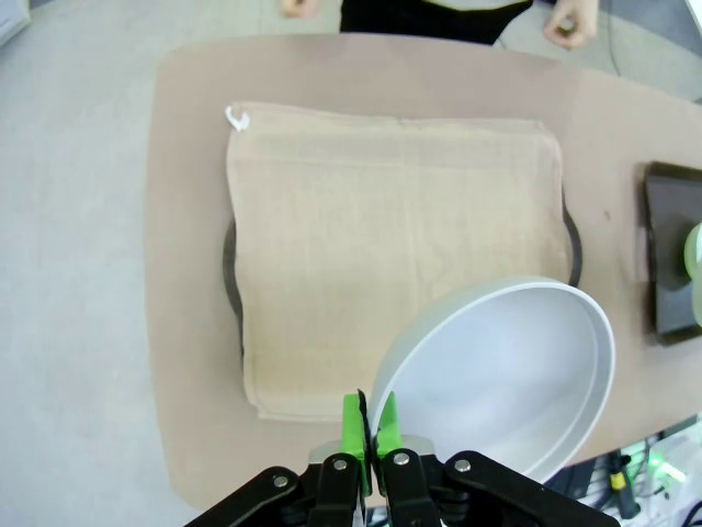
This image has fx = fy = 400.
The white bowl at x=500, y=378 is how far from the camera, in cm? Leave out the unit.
16.8
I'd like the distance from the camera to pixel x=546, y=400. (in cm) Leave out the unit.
17.0
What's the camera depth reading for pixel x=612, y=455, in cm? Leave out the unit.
60.7
